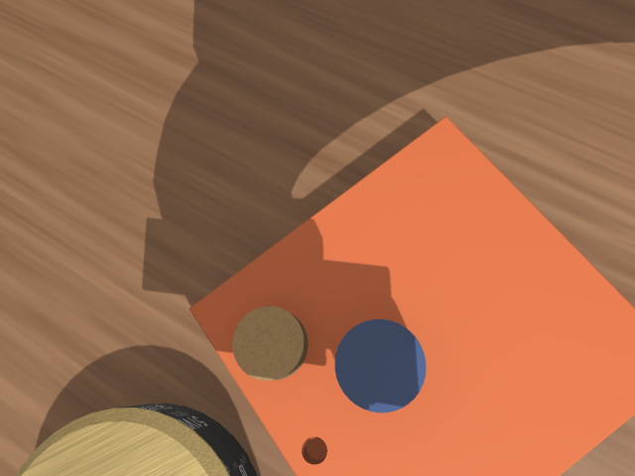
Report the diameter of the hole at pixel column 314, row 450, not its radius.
approximately 9 millimeters
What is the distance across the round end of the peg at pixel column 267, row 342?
approximately 24 millimeters
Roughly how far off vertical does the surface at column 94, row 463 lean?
approximately 90 degrees
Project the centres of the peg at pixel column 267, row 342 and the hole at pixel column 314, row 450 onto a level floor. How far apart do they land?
approximately 37 millimeters
